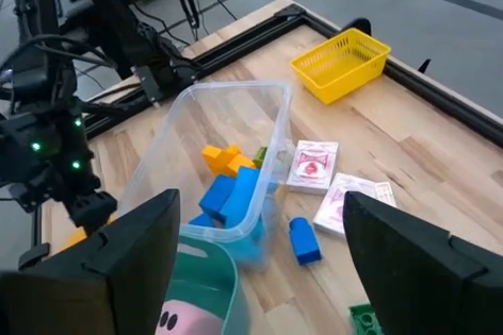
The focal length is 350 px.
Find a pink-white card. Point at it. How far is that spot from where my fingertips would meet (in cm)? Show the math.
Where the fingertips would meet: pixel (264, 203), depth ≈ 10.9 cm
Pink-white card: pixel (313, 163), depth ≈ 55.1 cm
Ahead = object depth - fingertip depth = 55.1 - 10.9 = 44.2 cm
Right of the fingertips ≈ 12.1 cm
Down from the fingertips ≈ 1.1 cm
Distance = √(ahead² + right² + down²) = √(44.2² + 12.1² + 1.1²) = 45.8 cm
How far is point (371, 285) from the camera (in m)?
0.089
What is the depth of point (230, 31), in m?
0.943
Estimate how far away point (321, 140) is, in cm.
60.2
